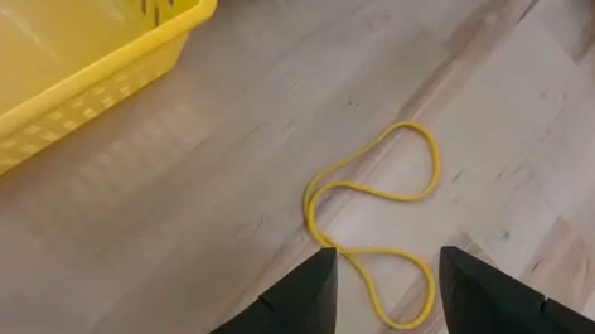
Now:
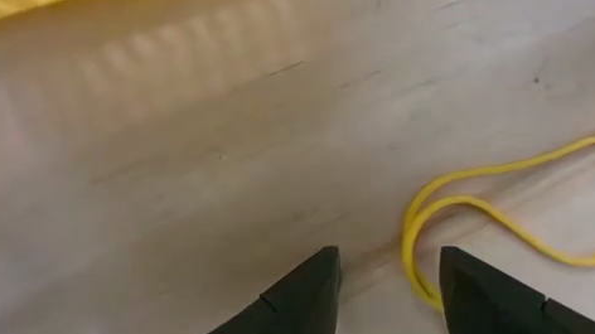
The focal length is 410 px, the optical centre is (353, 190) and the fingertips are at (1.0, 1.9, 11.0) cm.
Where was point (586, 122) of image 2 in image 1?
[387, 118]
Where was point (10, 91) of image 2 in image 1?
[21, 217]
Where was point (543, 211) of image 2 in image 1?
[383, 175]
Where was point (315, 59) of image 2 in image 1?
[216, 132]
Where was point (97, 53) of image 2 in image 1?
[76, 173]
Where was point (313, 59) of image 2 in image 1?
[215, 133]
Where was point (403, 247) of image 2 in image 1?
[309, 225]
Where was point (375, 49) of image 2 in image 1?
[251, 114]
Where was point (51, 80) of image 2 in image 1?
[50, 198]
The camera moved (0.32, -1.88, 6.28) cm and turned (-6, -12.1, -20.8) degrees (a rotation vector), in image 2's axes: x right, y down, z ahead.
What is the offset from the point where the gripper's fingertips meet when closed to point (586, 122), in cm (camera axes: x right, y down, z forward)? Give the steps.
Match in image 1: (387, 118)
Lens distortion: small
Without the rotation = (387, 118) rotated by (6, 12.1, 20.8) degrees = (511, 103)
Shift in x = 511 - 586 = -75 px
Pixels from centre = 511 - 353 = 158 px
Depth = (focal length · move right - pixels from centre · move ahead) / shift = (410 · 0.32 - 158 · 6.28) / (-75) = (131.2 - 992.24) / (-75) = -861.04 / (-75) = 11.5 cm
Right of the camera = (x - centre x) · depth / focal length = (586 - 353) · 11.5 / 410 = 6.5 cm
Down from the camera = (y - centre y) · depth / focal length = (122 - 190) · 11.5 / 410 = -1.9 cm
Offset = (right, down, depth) - fingertips = (6.5, -1.9, 11.5) - (1.0, 1.9, 11.0) = (5.5, -3.8, 0.5) cm
Between the fingers? no
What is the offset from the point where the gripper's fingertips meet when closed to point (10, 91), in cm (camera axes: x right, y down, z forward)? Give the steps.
Match in image 1: (21, 217)
Lens distortion: small
Without the rotation = (21, 217) rotated by (6, 12.1, 20.8) degrees = (158, 83)
Shift in x = 158 - 10 = 148 px
Pixels from centre = 158 - 353 = -195 px
Depth = (focal length · move right - pixels from centre · move ahead) / shift = (410 · 0.32 - (-195) · 6.28) / 148 = (131.2 - (-1224.6)) / 148 = 1355.8 / 148 = 9.2 cm
Right of the camera ≈ -7.9 cm
Down from the camera ≈ -2.2 cm
Offset = (right, down, depth) - fingertips = (-7.9, -2.2, 9.2) - (1.0, 1.9, 11.0) = (-8.9, -4.1, -1.8) cm
Between the fingers? no
